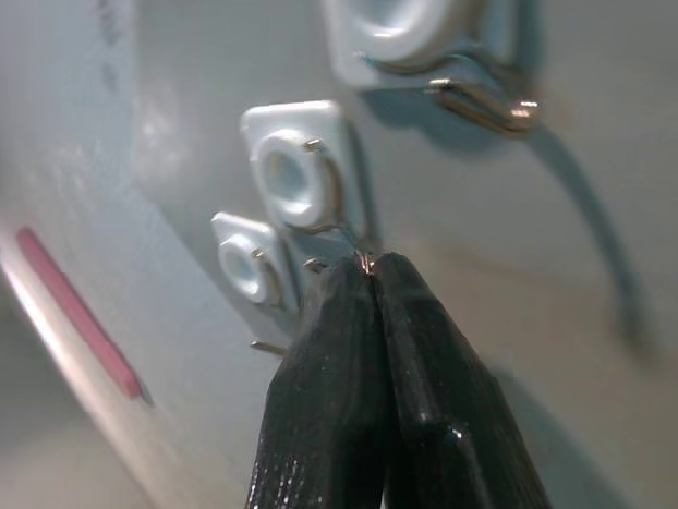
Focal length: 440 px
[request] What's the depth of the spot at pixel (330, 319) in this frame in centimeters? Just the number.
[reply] 7.1
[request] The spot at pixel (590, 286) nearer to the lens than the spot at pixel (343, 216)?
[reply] Yes.
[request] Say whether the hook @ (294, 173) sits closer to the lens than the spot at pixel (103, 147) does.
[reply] Yes.
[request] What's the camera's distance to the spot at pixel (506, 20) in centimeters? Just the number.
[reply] 7.2
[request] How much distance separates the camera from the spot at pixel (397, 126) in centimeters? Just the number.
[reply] 10.1
